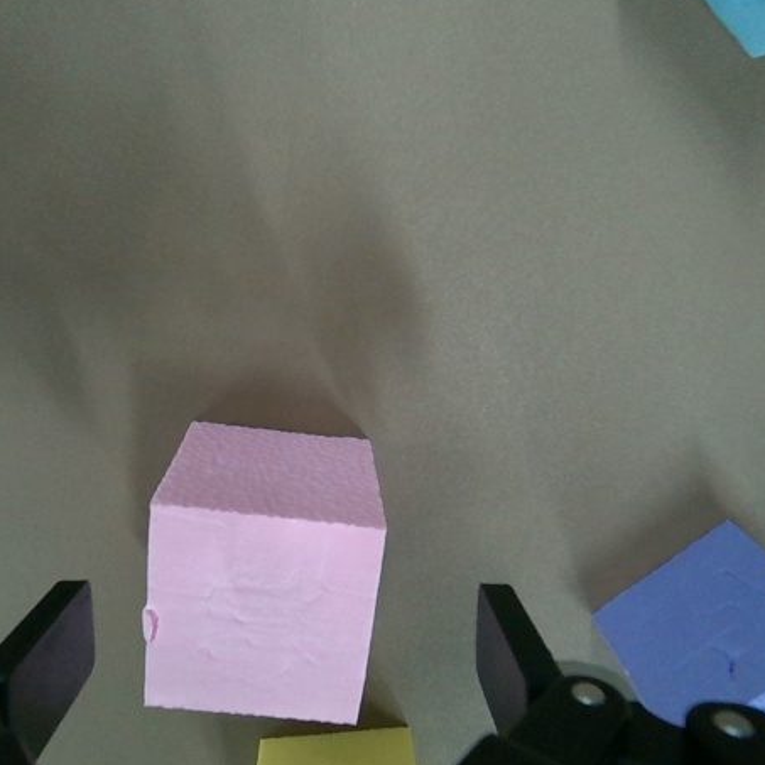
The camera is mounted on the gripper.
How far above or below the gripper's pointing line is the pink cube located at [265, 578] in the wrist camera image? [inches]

The up/down move of the end effector in its own frame that lines it up with the pink cube located at [265, 578] is 0.5 in up.

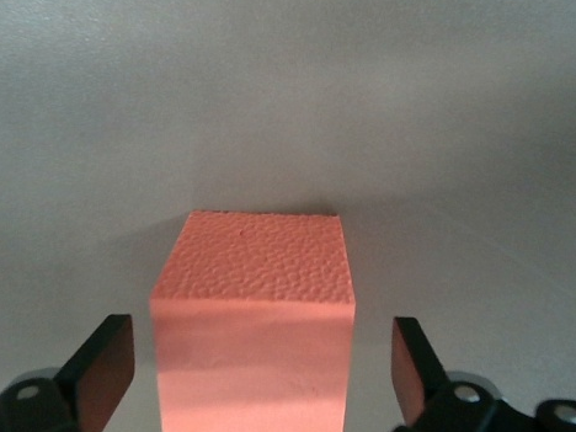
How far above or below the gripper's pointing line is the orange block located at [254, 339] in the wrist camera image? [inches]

The up/down move of the end effector in its own frame that lines it up with the orange block located at [254, 339] is 0.6 in up.

